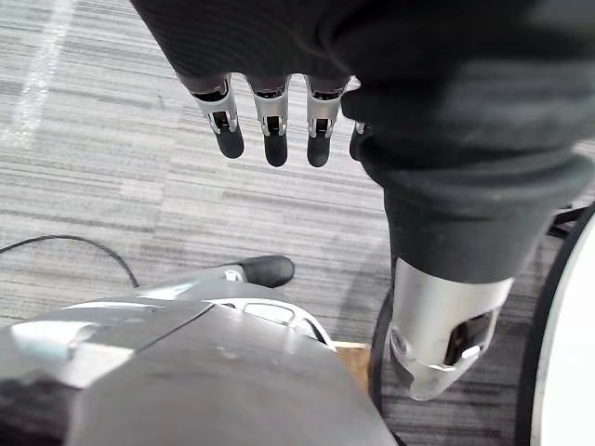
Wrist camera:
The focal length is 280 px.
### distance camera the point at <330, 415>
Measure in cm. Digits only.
11.3

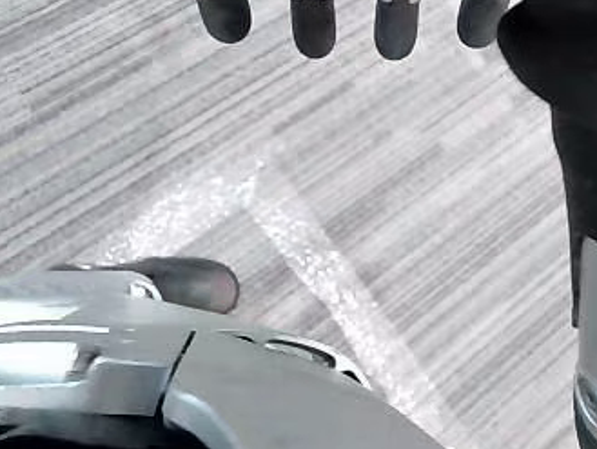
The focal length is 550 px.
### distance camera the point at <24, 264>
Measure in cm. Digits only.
55.4

